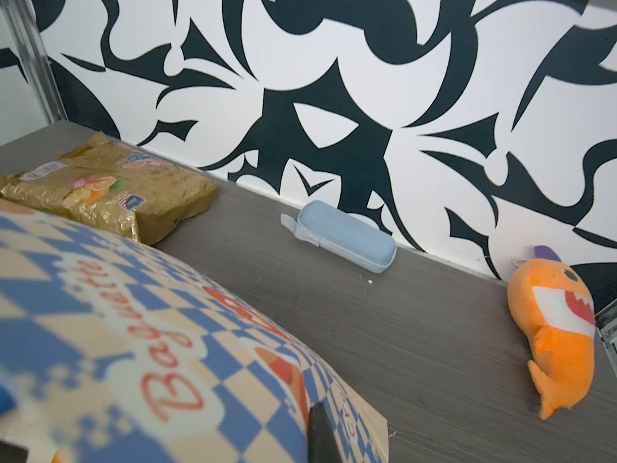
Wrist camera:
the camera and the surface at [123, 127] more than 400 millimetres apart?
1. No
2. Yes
2
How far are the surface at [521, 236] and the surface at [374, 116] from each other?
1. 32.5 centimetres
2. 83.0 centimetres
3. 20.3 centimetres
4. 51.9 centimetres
1
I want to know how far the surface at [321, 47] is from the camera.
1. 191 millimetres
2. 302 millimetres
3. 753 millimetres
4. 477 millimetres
4
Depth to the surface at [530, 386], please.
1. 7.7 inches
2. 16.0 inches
2
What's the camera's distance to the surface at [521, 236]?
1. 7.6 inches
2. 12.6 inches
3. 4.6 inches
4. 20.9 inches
4
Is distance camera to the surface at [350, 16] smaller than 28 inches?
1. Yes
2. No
1
